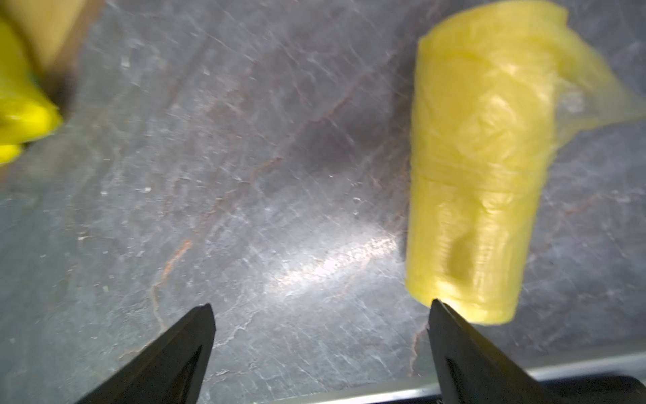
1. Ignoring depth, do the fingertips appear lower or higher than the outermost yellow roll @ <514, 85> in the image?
Lower.
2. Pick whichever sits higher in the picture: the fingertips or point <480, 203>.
Point <480, 203>.
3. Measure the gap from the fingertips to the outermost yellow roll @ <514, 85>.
~118 mm.
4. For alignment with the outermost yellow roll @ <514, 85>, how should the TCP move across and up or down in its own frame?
75 mm right, 84 mm up.
